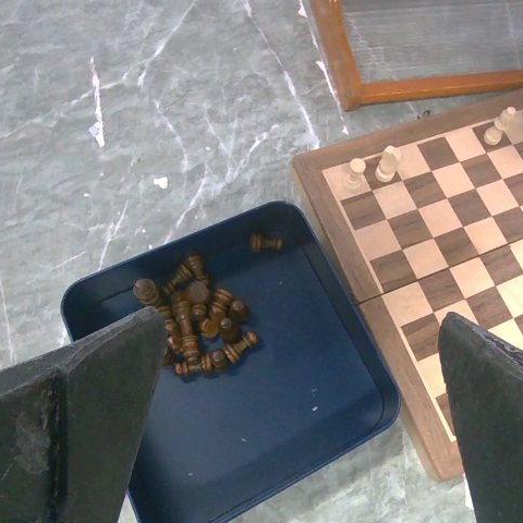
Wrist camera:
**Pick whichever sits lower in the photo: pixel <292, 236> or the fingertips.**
In the photo, the fingertips appear lower than pixel <292, 236>.

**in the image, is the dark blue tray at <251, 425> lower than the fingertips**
Yes.

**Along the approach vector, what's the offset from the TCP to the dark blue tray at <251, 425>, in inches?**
The dark blue tray at <251, 425>: 1.9 inches.

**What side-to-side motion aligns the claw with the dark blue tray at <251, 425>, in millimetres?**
Should be 46 millimetres to the left.

